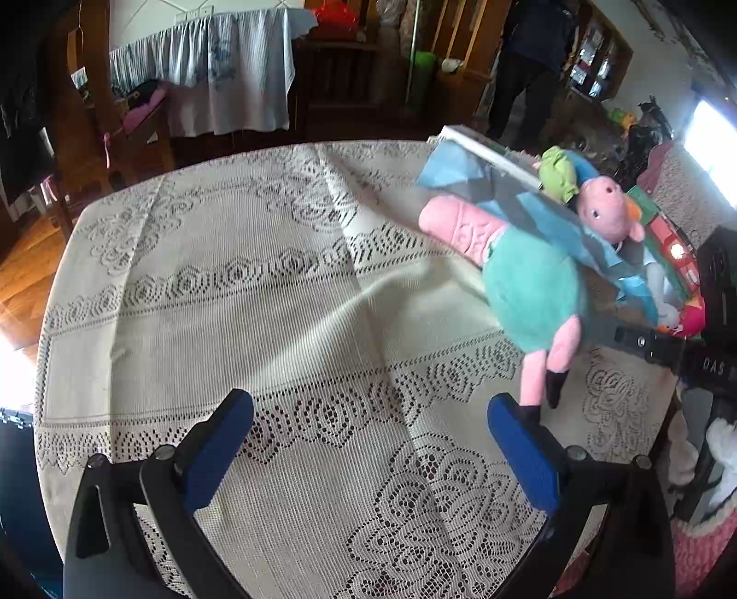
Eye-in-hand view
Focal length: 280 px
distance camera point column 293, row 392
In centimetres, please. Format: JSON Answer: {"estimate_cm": 18.0}
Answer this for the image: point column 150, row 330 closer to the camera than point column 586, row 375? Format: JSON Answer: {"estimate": true}
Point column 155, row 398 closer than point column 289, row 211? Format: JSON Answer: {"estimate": true}
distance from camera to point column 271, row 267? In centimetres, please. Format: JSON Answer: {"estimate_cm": 23.1}
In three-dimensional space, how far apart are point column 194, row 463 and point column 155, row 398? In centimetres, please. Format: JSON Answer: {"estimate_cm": 13.7}
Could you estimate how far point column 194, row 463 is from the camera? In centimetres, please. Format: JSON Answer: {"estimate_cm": 6.4}
